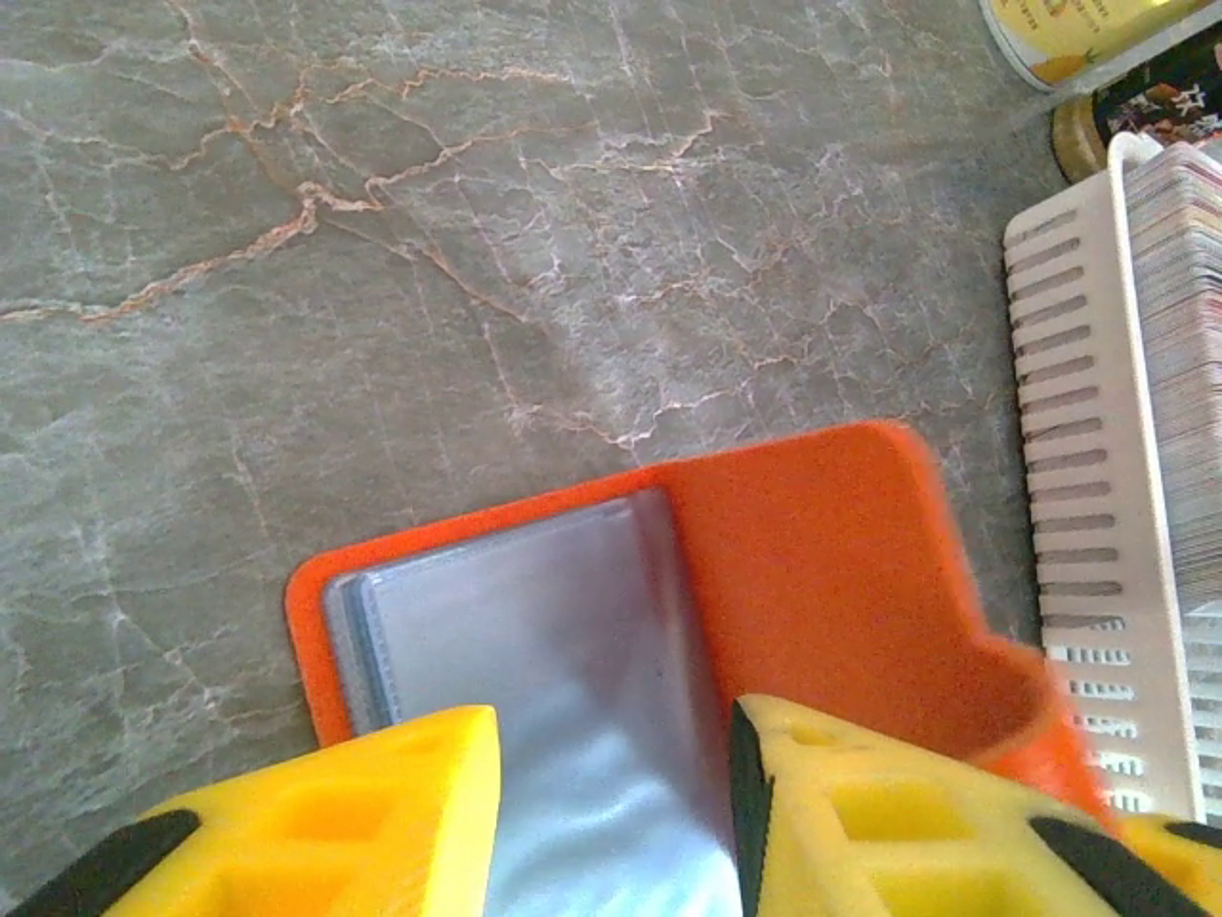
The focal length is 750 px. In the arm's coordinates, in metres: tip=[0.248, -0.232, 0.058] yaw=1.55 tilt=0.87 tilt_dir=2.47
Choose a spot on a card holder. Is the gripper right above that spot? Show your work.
Card holder: pixel (802, 574)
Where the gripper would land: (463, 705)
Gap right in the picture ≈ 0.037 m
Gap up in the picture ≈ 0.022 m
Picture right, in the arm's axes = (cos(yaw), sin(yaw)) = (cos(1.55), sin(1.55)) = (0.021, 1.000)
Picture up, in the arm's axes = (-sin(yaw), cos(yaw)) = (-1.000, 0.021)
Move = gap right × picture right + gap up × picture up = 0.037 × (0.021, 1.000) + 0.022 × (-1.000, 0.021) = (-0.021, 0.037) m
New position = tip + move = (0.248, -0.232) + (-0.021, 0.037) = (0.227, -0.195) m
Distance to move = √((-0.021)² + 0.037²) = 0.043 m
Lined up (within 0.02 m)? 0.043 ≥ 0.02, so no
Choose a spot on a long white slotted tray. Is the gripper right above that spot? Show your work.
Long white slotted tray: pixel (1070, 478)
Where the gripper would land: (463, 705)
Gap right in the picture ≈ 0.187 m
Gap up in the picture ≈ 0.053 m
Picture right, in the arm's axes = (cos(yaw), sin(yaw)) = (cos(1.55), sin(1.55)) = (0.021, 1.000)
Picture up, in the arm's axes = (-sin(yaw), cos(yaw)) = (-1.000, 0.021)
Move = gap right × picture right + gap up × picture up = 0.187 × (0.021, 1.000) + 0.053 × (-1.000, 0.021) = (-0.049, 0.188) m
New position = tip + move = (0.248, -0.232) + (-0.049, 0.188) = (0.199, -0.044) m
Distance to move = √((-0.049)² + 0.188²) = 0.194 m
Lined up (within 0.02 m)? 0.194 ≥ 0.02, so no
